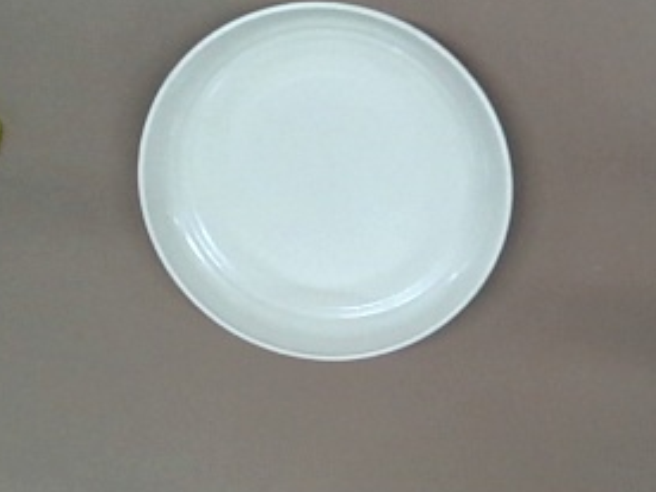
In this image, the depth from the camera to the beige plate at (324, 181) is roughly 50.8 cm.
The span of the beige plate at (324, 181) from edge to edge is 20.0 cm.
